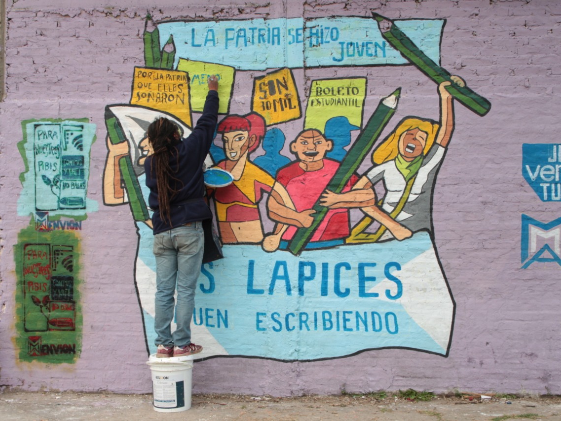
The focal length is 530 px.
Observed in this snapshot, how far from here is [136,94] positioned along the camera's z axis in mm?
4644

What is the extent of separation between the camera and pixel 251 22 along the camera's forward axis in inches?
180

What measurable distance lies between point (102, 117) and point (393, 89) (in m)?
2.53

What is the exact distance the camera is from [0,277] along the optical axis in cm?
469

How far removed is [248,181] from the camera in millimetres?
4549

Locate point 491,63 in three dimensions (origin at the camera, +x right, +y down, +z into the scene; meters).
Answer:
(1.77, -1.23, 4.43)

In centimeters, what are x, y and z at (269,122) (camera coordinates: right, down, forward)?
(-10, -75, 453)

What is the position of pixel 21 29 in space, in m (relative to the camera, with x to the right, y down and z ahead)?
(-2.31, -1.61, 4.74)

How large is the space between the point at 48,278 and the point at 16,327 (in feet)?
1.69

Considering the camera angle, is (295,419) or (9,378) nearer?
(295,419)

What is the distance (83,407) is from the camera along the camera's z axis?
426cm

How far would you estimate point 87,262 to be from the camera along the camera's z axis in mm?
4627

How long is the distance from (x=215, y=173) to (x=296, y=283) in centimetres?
114

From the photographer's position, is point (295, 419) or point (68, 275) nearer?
point (295, 419)

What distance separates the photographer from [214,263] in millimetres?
4527

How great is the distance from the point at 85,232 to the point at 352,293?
2.37 metres

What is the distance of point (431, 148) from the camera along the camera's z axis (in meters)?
4.45

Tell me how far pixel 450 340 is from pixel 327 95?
2.29 meters

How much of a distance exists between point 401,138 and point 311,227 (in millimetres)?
1071

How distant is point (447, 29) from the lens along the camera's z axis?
4.47 meters
